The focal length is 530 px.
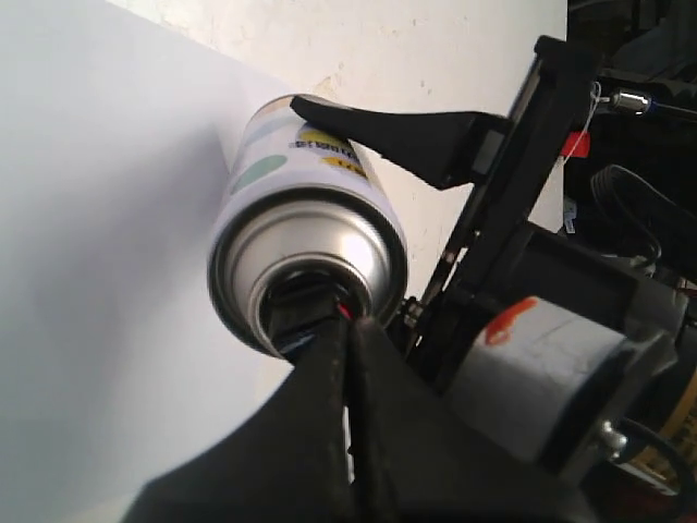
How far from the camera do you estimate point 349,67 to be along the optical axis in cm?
34.4

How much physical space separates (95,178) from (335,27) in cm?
17.8

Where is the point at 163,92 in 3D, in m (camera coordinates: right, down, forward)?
(-0.081, -0.064, 0.238)

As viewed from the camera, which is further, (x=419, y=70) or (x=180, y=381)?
(x=419, y=70)

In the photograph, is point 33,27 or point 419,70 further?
point 419,70

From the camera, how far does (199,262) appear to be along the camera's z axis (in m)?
0.265

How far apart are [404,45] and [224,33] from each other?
170 mm

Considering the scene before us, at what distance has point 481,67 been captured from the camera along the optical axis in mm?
502

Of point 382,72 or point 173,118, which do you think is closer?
point 173,118

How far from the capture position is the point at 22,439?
0.208 m

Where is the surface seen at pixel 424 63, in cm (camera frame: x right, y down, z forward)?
(6.0, -13.5, 41.8)

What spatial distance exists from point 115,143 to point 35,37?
4.7 centimetres

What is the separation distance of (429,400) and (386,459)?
0.067 feet

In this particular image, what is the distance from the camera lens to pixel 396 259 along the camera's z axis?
0.149 meters

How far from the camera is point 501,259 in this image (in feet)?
0.483

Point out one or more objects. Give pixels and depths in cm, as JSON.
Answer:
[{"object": "can", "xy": [312, 233], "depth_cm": 13.8}]

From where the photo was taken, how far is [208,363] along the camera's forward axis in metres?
0.278

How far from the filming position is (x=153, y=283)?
0.807 feet
